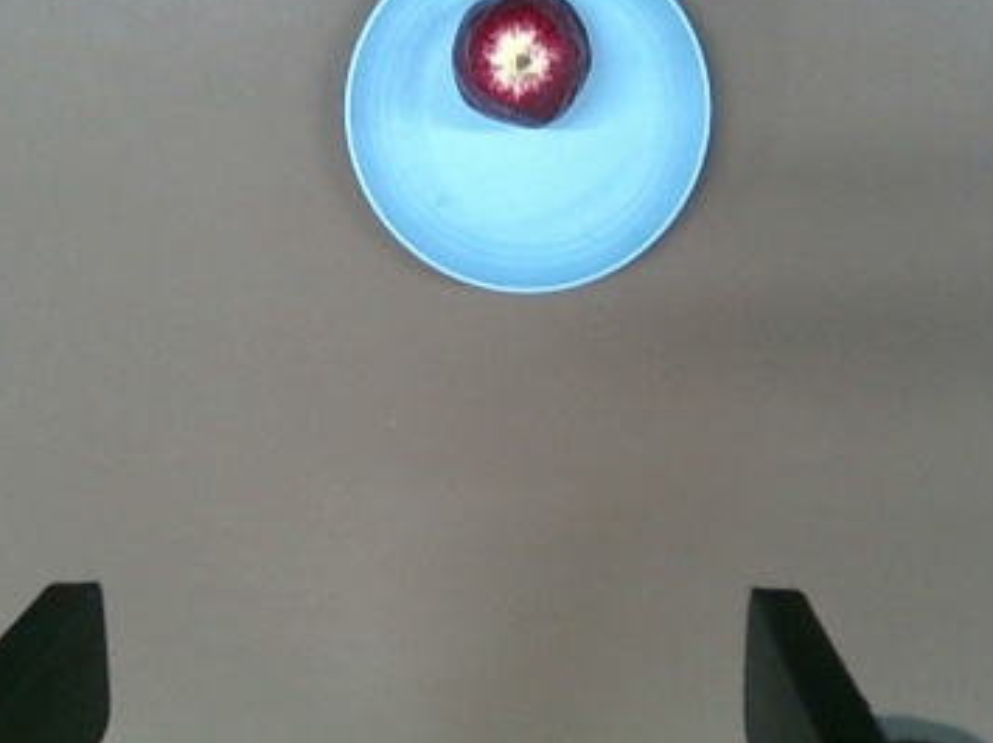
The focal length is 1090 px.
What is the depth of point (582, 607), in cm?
67.8
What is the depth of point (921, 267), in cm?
63.1
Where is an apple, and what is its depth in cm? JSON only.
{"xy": [523, 60], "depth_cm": 52.7}
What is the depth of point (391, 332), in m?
0.644
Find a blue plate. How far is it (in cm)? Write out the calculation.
Pixel: (525, 189)
Edge pixels: (347, 87), (711, 133)
Size in the image = √((711 - 347)² + (133 - 87)²) = 367 px
Physical size ≈ 20.1 cm
Distance from the camera = focal length × physical size / size in the image = 1090 × 20.1 / 367 = 59.7 cm
